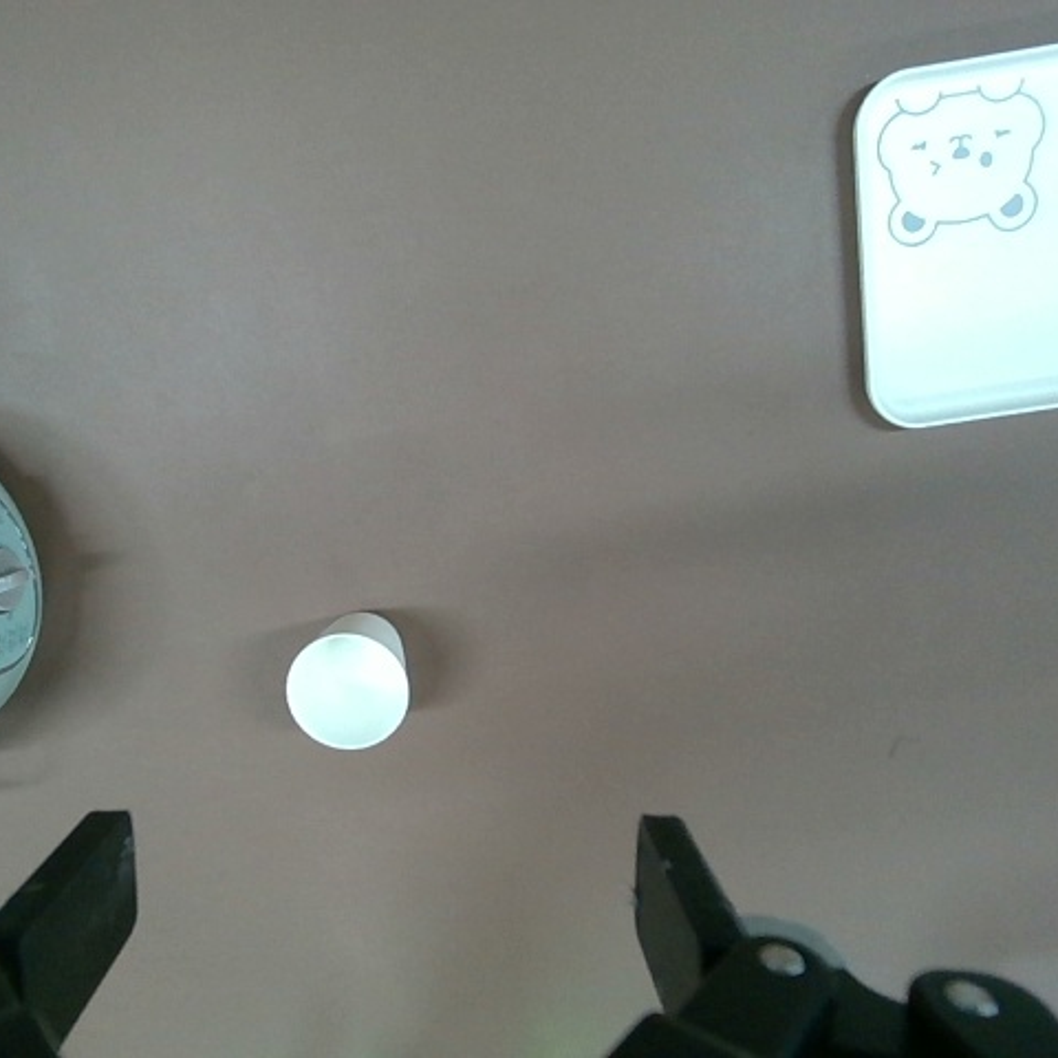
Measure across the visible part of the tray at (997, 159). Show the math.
Physical span ~ 22.1 cm
Edges: (994, 57), (1008, 413)
Apparent span = sqrt((1008 - 994)**2 + (413 - 57)**2) = 356 px
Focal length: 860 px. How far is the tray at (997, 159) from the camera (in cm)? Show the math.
Distance = focal length * physical span / apparent span = 860 * 22.1 / 356 = 53.4 cm
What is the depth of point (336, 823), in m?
0.64
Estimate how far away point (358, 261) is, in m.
0.56
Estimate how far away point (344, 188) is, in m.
0.55
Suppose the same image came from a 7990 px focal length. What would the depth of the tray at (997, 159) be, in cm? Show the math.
Distance = focal length * physical span / apparent span = 7990 * 22.1 / 356 = 496.0 cm
